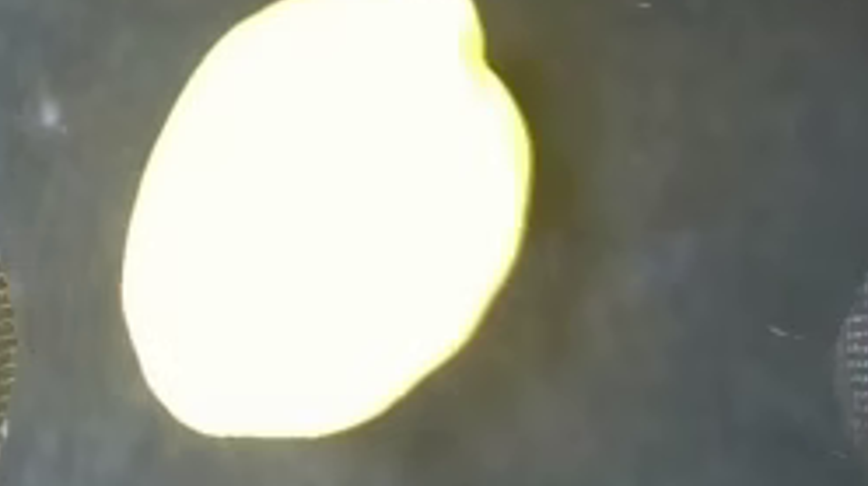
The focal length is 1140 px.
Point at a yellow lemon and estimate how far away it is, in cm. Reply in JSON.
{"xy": [327, 225], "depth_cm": 18.6}
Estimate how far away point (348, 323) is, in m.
0.192
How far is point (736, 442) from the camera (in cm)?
23.3
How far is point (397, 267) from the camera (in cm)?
18.8
